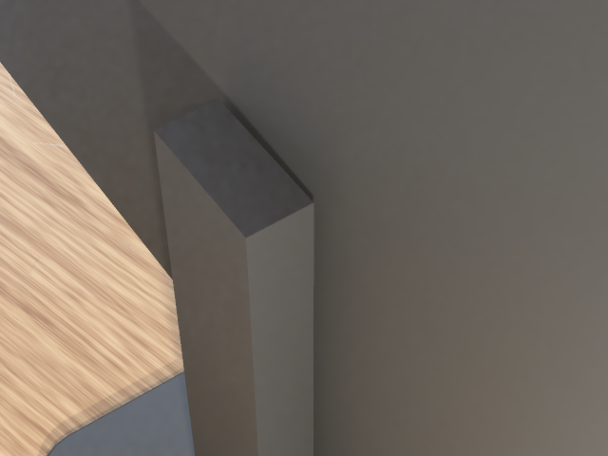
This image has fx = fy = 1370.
Q1. Depth check: which is nearer the camera, the spot at [50, 134] or the spot at [235, 442]?
A1. spot at [235, 442]

Q2. Tell me the distance from the camera to the spot at [190, 397]. Measure in centimetres.
A2. 56.2

Q3. Depth reading at the spot at [129, 268]? Measure in centimetres.
A3. 76.5

Q4. How much distance separates the camera from the spot at [148, 442]? Measure in centimetres.
A4. 68.2

